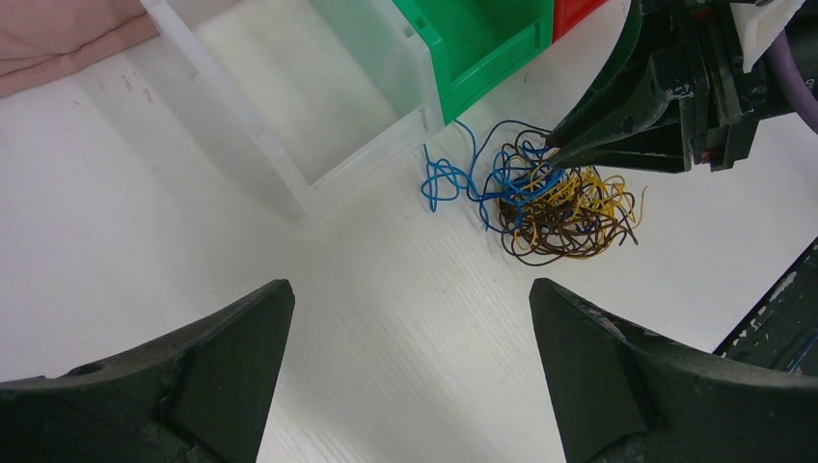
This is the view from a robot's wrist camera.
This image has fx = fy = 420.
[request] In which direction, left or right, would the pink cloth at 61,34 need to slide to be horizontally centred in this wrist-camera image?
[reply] Right
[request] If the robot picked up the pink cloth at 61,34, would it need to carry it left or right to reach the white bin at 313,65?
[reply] Right
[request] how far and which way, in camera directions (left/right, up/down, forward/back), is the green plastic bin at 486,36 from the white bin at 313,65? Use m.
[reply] 0.140 m right, 0.041 m up, 0.038 m forward
